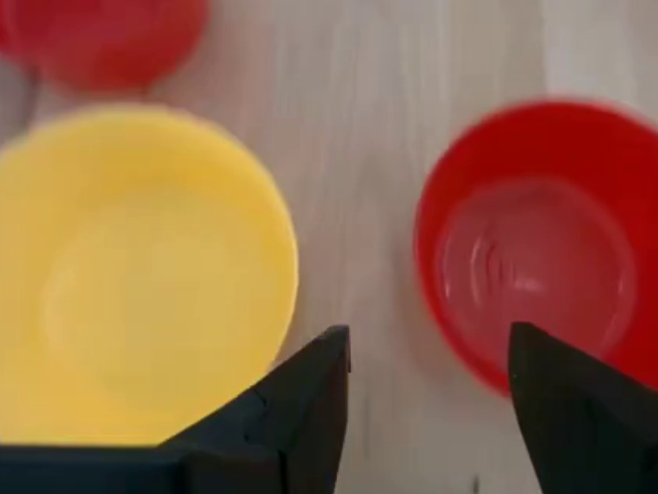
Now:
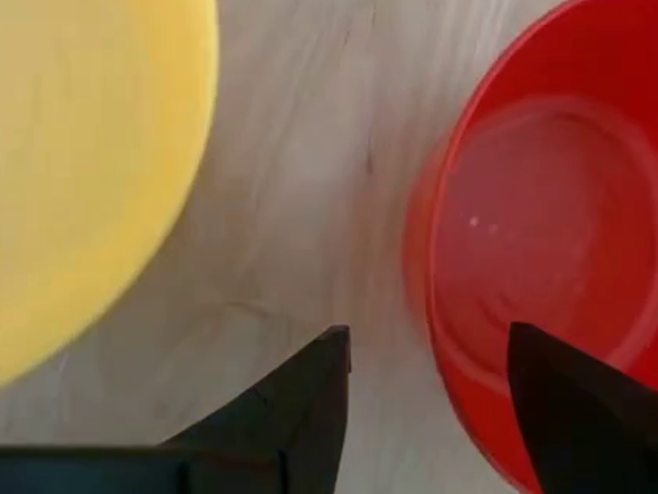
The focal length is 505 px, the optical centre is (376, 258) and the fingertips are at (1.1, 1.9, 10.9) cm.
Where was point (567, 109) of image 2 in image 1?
[515, 185]
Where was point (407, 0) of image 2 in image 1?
[388, 162]
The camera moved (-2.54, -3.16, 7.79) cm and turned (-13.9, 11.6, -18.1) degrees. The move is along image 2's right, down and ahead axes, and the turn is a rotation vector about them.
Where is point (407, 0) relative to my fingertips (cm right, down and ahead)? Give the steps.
Match in image 1: (388, 162)
Lens distortion: small
With the camera's turn undone = (388, 162) rotated by (13.9, -11.6, 18.1) degrees = (336, 19)
Parallax in x = 336 − 407 = -71 px
Pixels from centre = 336 − 376 = -40 px
Depth = (focal length × move right − pixels from centre × move ahead) ÷ parallax = (505 × (-2.54) − (-40) × 7.79) ÷ (-71) = (-1282.7 − (-311.6)) ÷ (-71) = -971.1 ÷ (-71) = 13.7 cm
Right of the camera = (x − centre x) × depth ÷ focal length = (407 − 376) × 13.7 ÷ 505 = 0.8 cm
Down from the camera = (y − centre y) × depth ÷ focal length = (0 − 258) × 13.7 ÷ 505 = -7.0 cm
Offset = (right, down, depth) − fingertips = (0.8, -7.0, 13.7) − (1.1, 1.9, 10.9) = (-0.3, -8.9, 2.8) cm
Is that point where the fingertips would close? no
